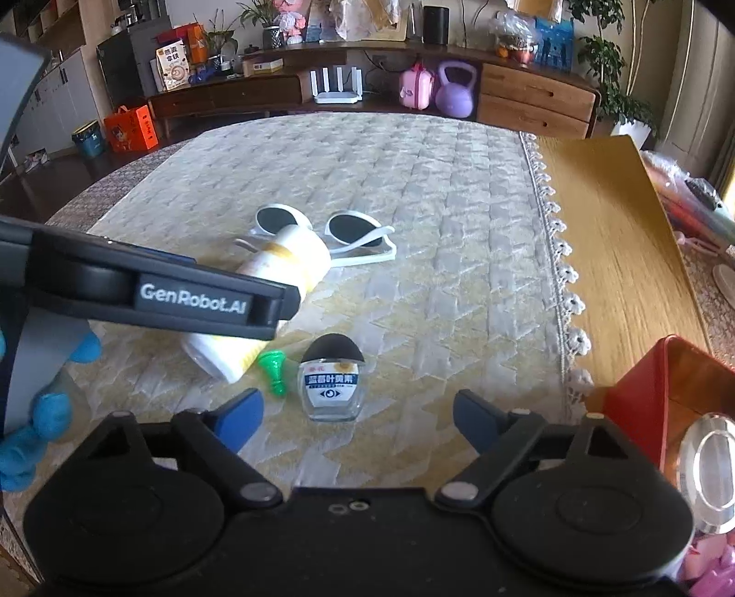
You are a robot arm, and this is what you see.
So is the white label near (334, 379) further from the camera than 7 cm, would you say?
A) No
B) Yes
B
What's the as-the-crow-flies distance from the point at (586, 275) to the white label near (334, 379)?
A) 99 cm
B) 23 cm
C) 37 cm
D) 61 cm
B
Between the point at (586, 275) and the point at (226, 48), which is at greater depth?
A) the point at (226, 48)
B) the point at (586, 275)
A
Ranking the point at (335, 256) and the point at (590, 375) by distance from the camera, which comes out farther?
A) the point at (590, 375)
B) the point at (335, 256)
B
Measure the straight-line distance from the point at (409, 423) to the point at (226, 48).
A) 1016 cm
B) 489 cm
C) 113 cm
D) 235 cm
D
